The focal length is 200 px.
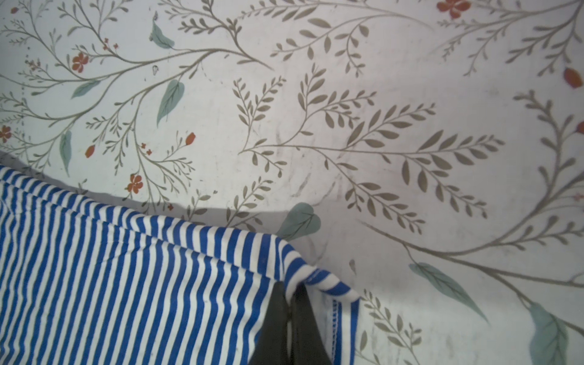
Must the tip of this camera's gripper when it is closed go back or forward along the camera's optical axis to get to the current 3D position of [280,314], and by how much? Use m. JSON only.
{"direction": "back", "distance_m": 0.023}

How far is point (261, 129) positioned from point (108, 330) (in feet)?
0.526

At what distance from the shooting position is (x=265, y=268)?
11.6 cm

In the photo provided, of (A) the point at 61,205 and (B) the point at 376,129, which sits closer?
(B) the point at 376,129

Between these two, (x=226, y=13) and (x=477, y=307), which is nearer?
(x=477, y=307)

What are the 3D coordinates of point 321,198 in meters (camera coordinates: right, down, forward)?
(0.018, 0.011, 0.121)

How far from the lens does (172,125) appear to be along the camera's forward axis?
0.467 ft

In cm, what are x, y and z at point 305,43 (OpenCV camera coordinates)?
(0.9, -7.9, 12.9)

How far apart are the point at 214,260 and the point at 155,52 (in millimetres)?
146

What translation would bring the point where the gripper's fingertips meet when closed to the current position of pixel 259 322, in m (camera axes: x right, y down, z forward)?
(-0.017, 0.028, 0.023)

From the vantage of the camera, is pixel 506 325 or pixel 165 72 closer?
pixel 506 325

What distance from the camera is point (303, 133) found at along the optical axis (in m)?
0.125

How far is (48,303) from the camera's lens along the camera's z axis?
145 millimetres

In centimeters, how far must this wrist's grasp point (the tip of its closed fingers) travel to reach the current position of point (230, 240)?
4.6

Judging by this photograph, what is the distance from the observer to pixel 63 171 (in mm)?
158

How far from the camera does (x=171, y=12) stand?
149 millimetres

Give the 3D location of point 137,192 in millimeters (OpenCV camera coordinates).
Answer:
(-108, 10, 144)

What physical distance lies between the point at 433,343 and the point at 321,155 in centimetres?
10.9

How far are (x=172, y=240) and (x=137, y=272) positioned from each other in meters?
0.034

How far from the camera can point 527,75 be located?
0.345ft

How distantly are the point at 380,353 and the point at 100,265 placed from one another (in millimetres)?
183

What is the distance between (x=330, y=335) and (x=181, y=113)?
160 millimetres

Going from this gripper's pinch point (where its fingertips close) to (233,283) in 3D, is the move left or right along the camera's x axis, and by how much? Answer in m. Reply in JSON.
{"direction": "left", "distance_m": 0.033}

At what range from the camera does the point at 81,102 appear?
0.159 metres

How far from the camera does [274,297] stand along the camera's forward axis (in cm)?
8.1
